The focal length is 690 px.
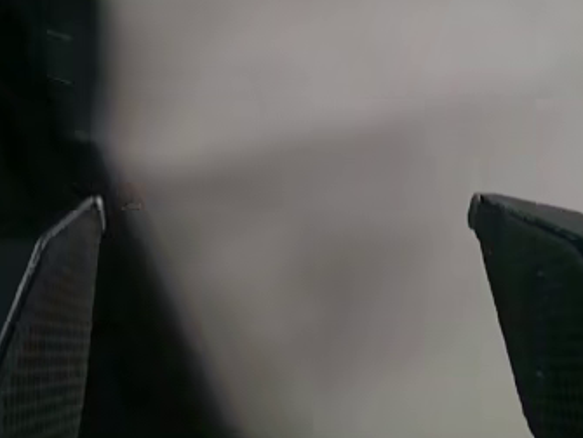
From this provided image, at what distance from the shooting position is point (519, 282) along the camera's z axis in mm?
95

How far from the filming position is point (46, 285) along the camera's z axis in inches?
2.87

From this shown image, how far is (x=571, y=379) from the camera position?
8.1cm

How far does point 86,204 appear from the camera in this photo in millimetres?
94

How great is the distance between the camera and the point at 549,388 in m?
0.086

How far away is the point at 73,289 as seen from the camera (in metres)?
0.084

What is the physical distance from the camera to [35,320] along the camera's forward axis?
2.72 inches
